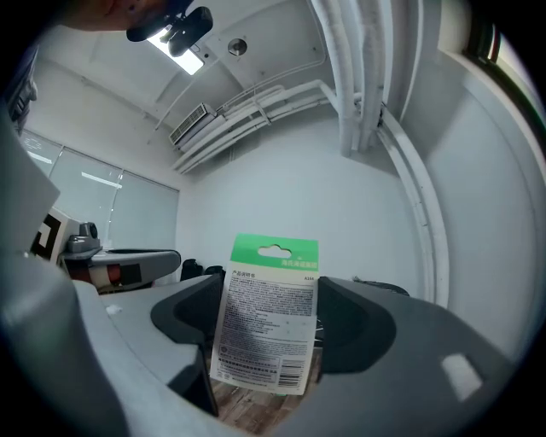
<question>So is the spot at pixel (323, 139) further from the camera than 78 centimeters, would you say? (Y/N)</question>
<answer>Y</answer>
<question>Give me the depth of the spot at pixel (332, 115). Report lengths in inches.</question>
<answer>52.2 inches</answer>
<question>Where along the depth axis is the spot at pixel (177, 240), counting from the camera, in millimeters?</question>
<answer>1810 millimeters</answer>
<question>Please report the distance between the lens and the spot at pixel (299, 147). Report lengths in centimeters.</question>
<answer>144.0 centimeters</answer>
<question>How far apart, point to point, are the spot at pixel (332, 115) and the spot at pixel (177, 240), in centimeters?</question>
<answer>291.1 centimeters</answer>
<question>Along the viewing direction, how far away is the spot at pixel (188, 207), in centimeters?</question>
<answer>210.6 centimeters</answer>
